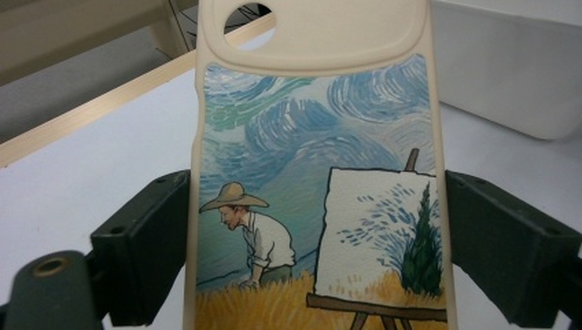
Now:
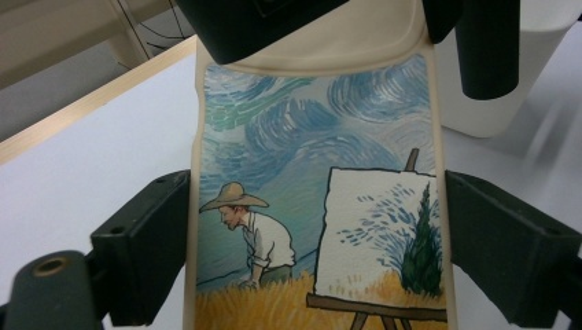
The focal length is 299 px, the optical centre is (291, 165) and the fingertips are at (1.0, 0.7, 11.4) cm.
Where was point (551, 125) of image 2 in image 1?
out of view
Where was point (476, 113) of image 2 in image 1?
[536, 112]
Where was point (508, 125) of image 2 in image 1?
[574, 127]
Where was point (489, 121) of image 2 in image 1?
[553, 122]
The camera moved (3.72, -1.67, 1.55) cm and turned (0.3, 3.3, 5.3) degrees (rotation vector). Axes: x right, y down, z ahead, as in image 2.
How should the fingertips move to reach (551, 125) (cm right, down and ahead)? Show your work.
Match in image 1: out of view, so can't triangulate
Depth by eye: about 25.1 cm
Right of the camera: about 22.1 cm
Down from the camera: about -3.4 cm
From the fingertips = (right, down, depth) - fingertips = (22.1, -3.4, 25.1) - (1.0, 0.7, 11.4) = (21.1, -4.1, 13.7) cm
Between the fingers? no
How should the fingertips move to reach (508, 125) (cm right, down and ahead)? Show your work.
Match in image 1: (574, 127)
Lens distortion: small
Without the rotation = (574, 127) rotated by (-0.3, -3.3, -5.3) degrees = (539, 107)
Disparity in x = 539 - 508 = 31 px
Pixels from centre = 539 - 291 = 248 px
Depth = (focal length * move right - pixels from centre * move ahead) / disparity = (299 * 3.72 - 248 * 1.55) / 31 = (1112.28 - 384.4) / 31 = 727.88 / 31 = 23.5 cm
Right of the camera: about 17.3 cm
Down from the camera: about -3.1 cm
From the fingertips = (right, down, depth) - fingertips = (17.3, -3.1, 23.5) - (1.0, 0.7, 11.4) = (16.3, -3.8, 12.1) cm
Between the fingers? no
